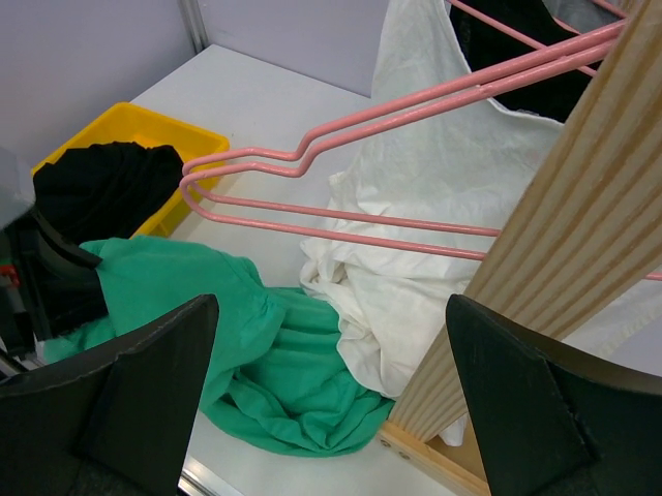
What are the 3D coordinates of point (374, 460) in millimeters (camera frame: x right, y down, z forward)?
(45, 237, 458)

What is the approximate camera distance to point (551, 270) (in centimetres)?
15.3

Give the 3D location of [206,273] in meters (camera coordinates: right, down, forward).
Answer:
(-0.111, 0.018, 0.348)

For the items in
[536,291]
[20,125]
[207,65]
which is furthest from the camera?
[207,65]

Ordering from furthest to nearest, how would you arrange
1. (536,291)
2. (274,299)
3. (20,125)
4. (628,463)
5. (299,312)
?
1. (20,125)
2. (299,312)
3. (274,299)
4. (536,291)
5. (628,463)

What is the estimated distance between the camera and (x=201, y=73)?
884 mm

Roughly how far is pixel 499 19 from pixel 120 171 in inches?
19.81

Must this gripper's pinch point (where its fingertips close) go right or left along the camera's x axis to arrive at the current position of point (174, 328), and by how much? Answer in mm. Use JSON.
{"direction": "left", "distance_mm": 43}

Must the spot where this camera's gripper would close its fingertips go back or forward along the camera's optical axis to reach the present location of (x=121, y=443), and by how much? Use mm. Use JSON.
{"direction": "back", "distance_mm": 65}

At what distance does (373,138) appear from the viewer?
0.476m

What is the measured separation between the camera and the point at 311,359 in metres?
0.428

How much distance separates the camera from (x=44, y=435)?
6.2 centimetres

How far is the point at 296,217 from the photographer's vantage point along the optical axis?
653mm

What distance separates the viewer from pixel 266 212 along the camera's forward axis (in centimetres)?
66.1

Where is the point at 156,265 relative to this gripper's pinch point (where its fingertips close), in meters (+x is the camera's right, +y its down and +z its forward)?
(-0.144, -0.009, 0.180)

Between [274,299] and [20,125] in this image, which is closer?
[274,299]

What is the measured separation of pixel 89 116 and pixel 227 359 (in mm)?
715

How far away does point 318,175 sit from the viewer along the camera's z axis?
710mm

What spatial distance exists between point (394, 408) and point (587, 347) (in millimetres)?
178

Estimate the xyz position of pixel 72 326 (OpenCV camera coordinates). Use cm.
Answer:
(-20.6, 5.8, 31.4)

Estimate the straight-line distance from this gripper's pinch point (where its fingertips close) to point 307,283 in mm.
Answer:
363

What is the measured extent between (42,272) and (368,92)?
2.345 ft

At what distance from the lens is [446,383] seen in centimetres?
28.3

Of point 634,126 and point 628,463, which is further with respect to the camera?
point 634,126

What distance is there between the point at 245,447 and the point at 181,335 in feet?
1.337

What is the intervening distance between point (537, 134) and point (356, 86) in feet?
1.959

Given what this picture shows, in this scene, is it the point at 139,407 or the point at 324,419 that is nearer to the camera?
the point at 139,407
